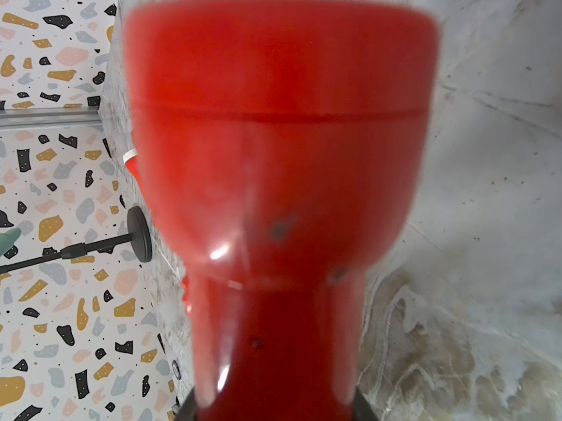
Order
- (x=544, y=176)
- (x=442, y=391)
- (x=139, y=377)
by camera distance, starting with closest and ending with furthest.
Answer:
(x=544, y=176), (x=442, y=391), (x=139, y=377)

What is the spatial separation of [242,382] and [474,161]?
0.152 meters

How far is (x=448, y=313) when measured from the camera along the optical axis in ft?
0.614

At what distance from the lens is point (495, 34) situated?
0.147 metres

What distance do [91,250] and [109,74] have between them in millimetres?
340

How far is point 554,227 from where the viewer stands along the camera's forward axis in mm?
143

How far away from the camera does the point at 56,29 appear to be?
590 mm

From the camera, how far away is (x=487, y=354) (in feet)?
0.574

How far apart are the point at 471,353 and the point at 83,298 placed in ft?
2.693

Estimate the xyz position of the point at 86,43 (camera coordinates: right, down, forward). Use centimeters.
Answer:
(-38.8, -30.9, 64.1)

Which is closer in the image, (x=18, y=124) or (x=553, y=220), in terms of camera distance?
(x=553, y=220)

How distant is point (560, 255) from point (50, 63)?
0.836 m

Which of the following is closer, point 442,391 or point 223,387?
point 223,387

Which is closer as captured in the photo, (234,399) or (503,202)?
(234,399)

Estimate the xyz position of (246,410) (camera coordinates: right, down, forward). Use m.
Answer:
(-0.007, 0.037, 0.065)

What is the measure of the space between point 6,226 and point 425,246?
0.871 metres

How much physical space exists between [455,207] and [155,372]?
838mm

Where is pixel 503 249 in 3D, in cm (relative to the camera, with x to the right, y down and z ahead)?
(10.7, 1.8, 16.0)

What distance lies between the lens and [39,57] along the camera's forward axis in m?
0.631

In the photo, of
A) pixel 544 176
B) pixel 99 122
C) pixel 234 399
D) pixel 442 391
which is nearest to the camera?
pixel 234 399

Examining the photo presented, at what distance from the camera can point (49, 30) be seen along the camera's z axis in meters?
0.584

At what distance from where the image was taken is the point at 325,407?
0.220 ft

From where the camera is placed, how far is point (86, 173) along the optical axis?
32.33 inches
